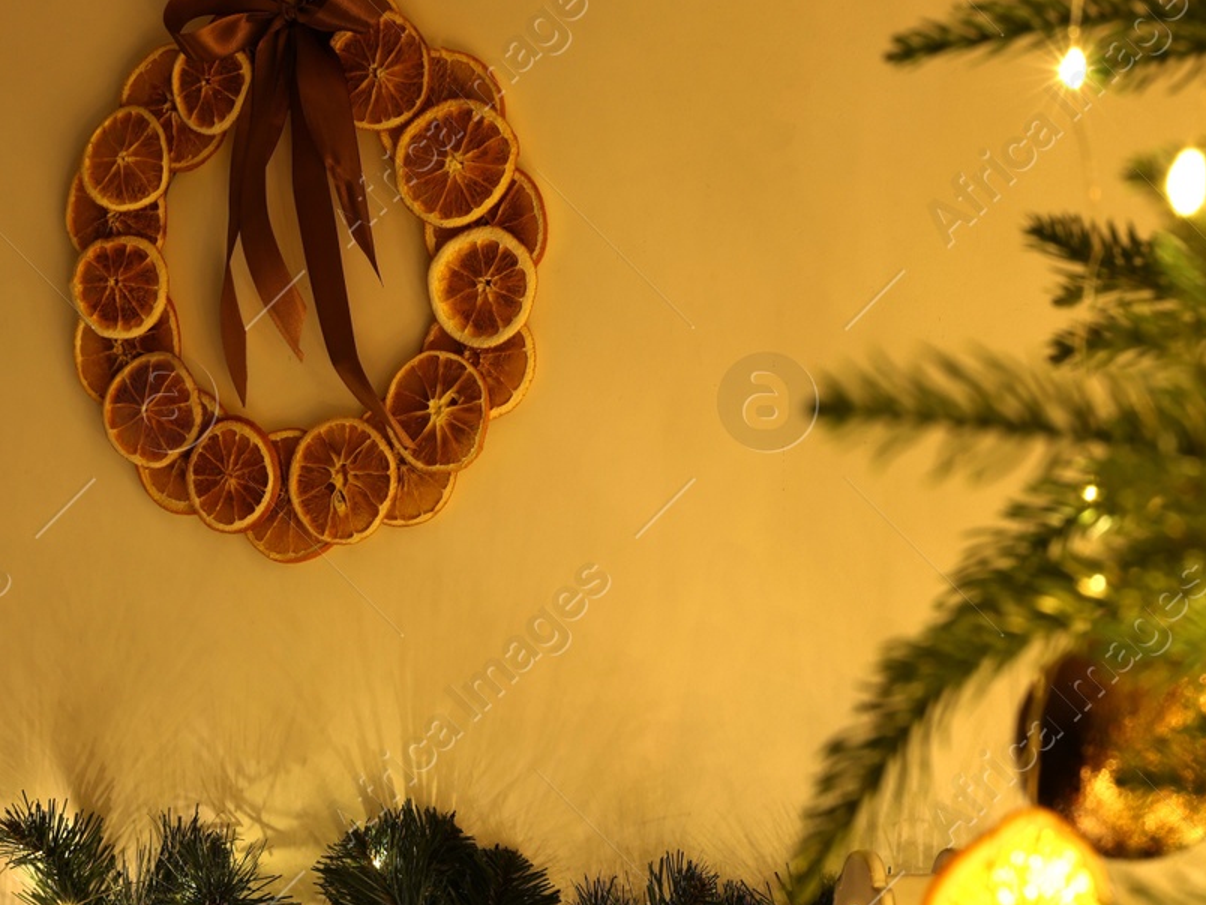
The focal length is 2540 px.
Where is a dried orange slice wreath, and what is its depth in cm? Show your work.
Pixel: (419, 395)
Endpoints: (192, 515), (447, 50)
Apparent size = sqrt((447 - 192)^2 + (515 - 50)^2) = 530 px
True size: about 27.7 cm
Distance = focal length * true size / apparent size = 2540 * 27.7 / 530 = 132.8 cm
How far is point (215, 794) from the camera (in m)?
1.365
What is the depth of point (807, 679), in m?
1.280
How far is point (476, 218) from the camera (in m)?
1.301
